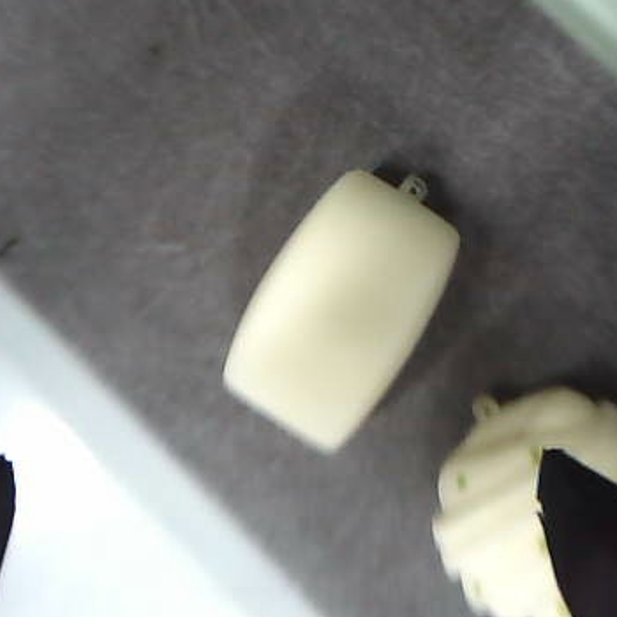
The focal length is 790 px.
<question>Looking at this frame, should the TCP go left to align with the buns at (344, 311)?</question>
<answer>no</answer>
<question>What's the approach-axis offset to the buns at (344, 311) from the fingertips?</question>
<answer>about 5.6 cm</answer>
